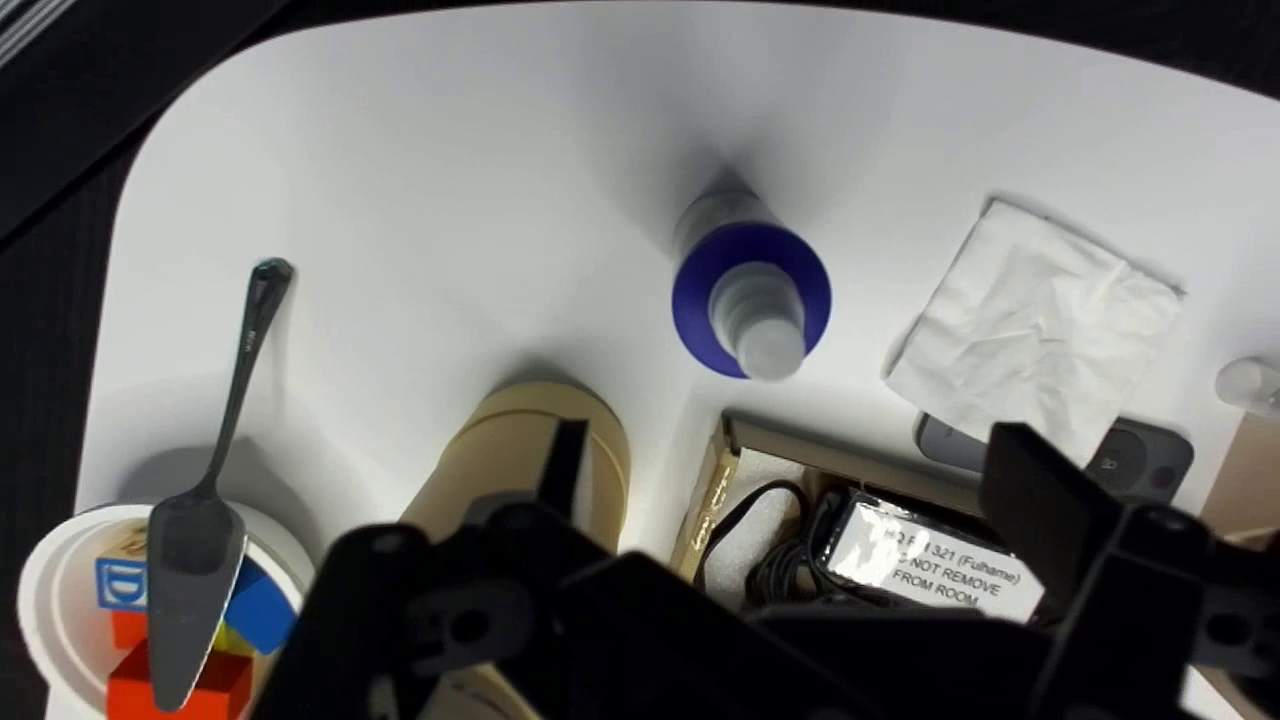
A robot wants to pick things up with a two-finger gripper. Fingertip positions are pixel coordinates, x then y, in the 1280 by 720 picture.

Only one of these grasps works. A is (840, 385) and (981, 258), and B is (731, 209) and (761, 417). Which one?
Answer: B

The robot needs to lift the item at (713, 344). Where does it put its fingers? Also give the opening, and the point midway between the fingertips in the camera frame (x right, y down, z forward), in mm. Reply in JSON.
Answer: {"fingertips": [[676, 359], [836, 260]], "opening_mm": 62, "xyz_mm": [36, -18, 246]}

